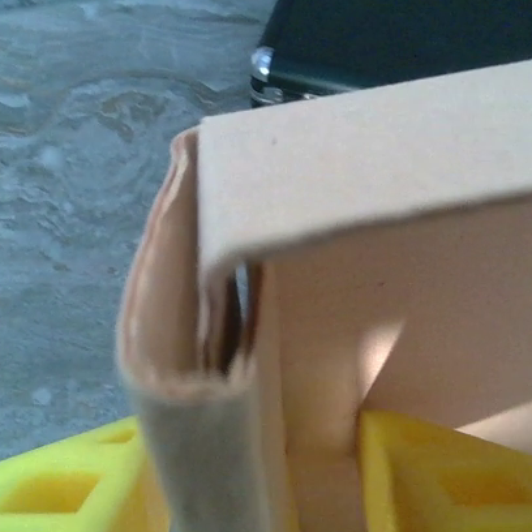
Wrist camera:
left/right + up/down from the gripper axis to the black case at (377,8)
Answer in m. right: 0.077 m, then up: 0.069 m
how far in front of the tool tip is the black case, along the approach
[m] 0.320 m
